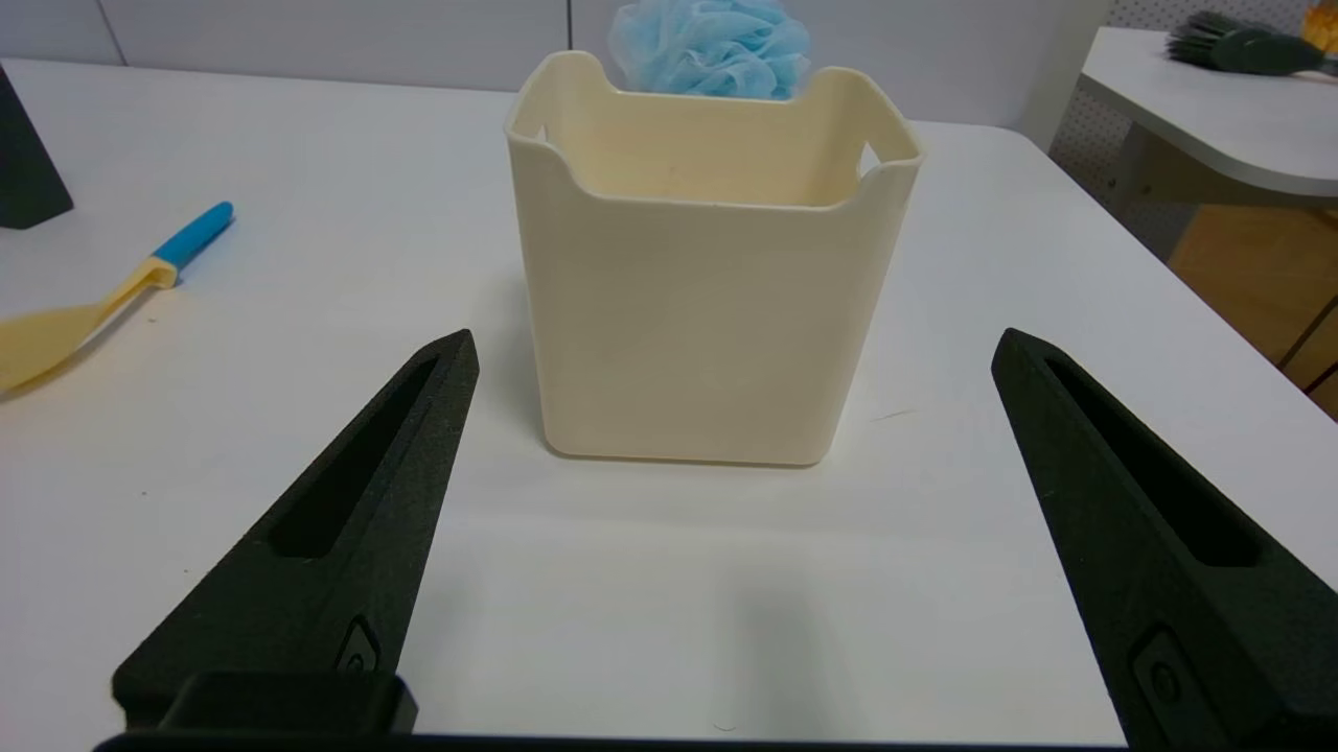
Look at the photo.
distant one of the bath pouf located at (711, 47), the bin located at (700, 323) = The bath pouf
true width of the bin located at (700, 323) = 10.8 centimetres
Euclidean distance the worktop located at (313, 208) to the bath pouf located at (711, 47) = 27.3 centimetres
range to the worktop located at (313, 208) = 41.1 centimetres
